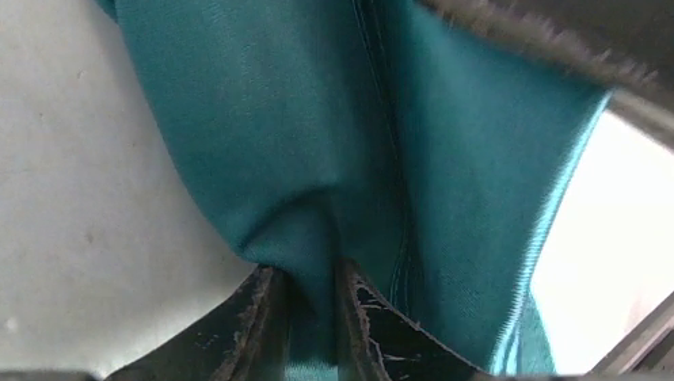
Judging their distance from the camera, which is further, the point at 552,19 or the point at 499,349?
the point at 499,349

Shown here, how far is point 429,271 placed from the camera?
0.133 meters

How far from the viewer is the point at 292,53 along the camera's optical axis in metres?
0.120

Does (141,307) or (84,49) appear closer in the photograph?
(84,49)

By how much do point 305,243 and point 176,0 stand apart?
5.9cm

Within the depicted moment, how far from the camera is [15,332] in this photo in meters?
0.107

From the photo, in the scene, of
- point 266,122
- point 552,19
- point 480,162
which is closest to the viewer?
point 552,19

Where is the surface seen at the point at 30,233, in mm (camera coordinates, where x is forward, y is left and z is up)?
(104, 57, -8)

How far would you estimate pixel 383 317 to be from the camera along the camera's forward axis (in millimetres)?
100

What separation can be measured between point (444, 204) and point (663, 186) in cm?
32.8

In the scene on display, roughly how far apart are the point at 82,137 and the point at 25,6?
0.025 metres

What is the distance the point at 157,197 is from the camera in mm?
122

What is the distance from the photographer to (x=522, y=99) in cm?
9.1

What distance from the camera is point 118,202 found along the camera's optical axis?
0.116 meters

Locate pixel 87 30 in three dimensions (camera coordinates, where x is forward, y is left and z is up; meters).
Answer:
(0.103, 0.045, 0.029)

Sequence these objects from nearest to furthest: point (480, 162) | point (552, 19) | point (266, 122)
point (552, 19) → point (480, 162) → point (266, 122)

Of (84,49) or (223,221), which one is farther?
(223,221)

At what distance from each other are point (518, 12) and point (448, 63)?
0.023 m

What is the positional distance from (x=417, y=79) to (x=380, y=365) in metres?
0.062

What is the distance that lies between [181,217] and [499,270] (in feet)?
0.223

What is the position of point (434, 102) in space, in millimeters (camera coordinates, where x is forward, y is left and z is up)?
(112, -18, 17)

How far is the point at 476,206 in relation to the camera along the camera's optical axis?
0.106m

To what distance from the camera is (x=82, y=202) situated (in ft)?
0.361
